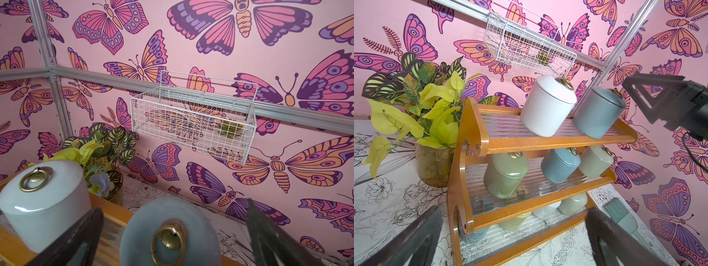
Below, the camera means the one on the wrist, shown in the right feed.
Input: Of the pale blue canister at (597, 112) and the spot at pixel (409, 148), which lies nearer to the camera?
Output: The pale blue canister at (597, 112).
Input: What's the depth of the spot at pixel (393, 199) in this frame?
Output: 32.9cm.
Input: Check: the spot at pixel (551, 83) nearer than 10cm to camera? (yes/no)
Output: No.
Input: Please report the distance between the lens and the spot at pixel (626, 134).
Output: 47.3cm.
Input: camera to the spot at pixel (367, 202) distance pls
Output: 30.2cm.
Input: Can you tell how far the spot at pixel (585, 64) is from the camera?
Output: 77.2cm.
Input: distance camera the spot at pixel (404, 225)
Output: 30.9cm.
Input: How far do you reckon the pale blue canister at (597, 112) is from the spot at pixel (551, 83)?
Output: 13.6cm.
